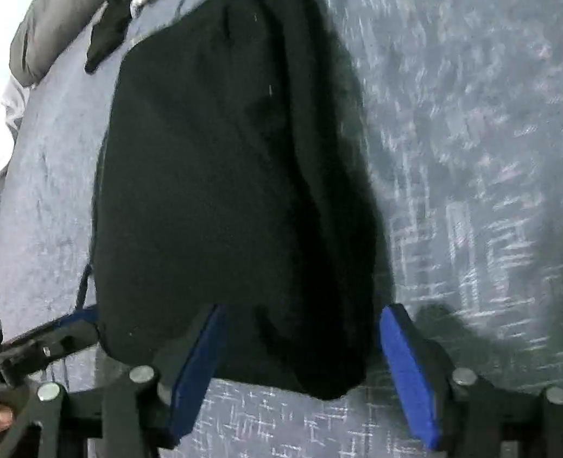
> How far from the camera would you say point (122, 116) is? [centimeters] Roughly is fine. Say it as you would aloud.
Twenty-three centimetres
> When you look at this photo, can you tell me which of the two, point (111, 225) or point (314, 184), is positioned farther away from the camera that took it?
Point (111, 225)
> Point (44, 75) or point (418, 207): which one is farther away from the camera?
Point (44, 75)
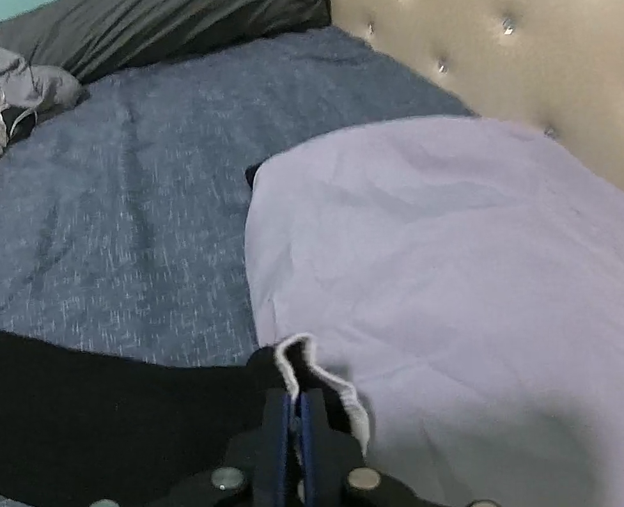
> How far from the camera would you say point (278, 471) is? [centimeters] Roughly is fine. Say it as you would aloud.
Eight centimetres
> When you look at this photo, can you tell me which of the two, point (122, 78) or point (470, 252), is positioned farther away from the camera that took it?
Point (122, 78)
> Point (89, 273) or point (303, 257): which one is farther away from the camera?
Point (89, 273)
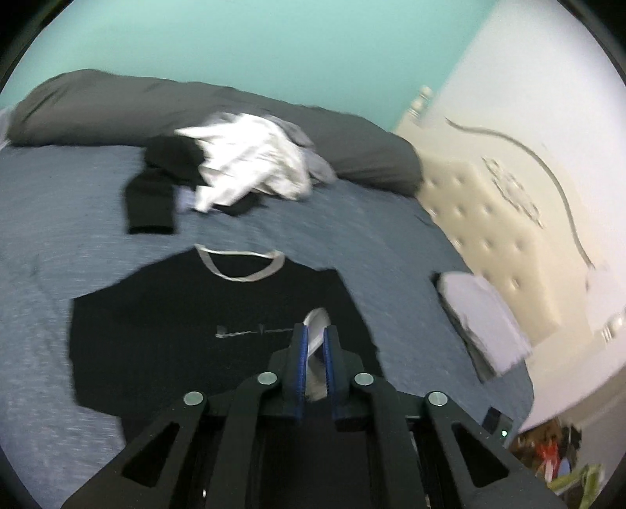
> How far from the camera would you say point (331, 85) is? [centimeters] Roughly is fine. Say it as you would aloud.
Eighty-one centimetres
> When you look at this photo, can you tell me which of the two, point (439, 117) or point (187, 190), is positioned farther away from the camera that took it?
Point (439, 117)
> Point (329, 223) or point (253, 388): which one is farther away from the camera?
Point (329, 223)
